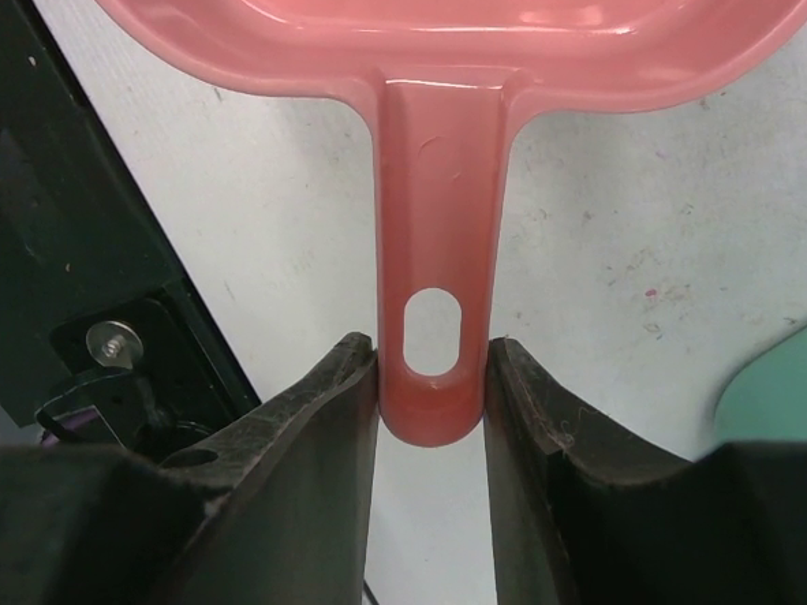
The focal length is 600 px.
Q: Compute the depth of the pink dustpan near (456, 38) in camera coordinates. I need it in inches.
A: 4.8 inches
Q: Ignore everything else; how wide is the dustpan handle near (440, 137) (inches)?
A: 0.9 inches
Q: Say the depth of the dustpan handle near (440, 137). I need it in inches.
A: 4.4 inches
